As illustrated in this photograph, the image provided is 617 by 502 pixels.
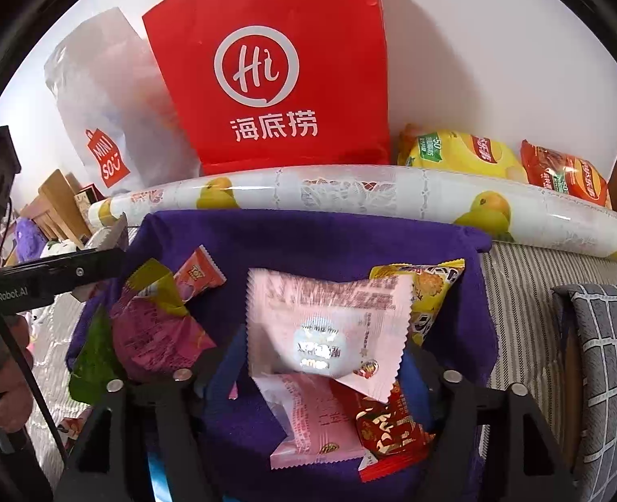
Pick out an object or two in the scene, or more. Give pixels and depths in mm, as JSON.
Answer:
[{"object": "pink packet", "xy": [329, 314], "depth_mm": 97}]

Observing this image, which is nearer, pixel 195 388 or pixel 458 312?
pixel 195 388

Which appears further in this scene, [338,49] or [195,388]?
[338,49]

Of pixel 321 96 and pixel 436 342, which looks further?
pixel 321 96

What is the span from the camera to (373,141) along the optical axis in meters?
0.209

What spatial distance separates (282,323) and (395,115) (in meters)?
0.303

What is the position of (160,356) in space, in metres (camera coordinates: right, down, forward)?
(-0.090, 0.062, 0.121)

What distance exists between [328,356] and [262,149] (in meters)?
0.223

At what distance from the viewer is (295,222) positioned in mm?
211

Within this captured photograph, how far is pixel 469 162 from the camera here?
21.1 centimetres

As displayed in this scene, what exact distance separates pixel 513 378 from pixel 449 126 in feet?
0.999

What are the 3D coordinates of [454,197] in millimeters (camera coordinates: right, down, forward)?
(115, -43, 168)

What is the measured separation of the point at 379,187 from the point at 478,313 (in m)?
0.119

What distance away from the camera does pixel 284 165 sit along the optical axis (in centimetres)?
25.4

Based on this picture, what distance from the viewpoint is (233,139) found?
0.243 meters

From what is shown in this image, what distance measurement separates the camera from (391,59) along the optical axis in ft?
0.738

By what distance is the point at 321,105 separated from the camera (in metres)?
0.192

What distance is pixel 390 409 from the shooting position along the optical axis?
4.05 inches
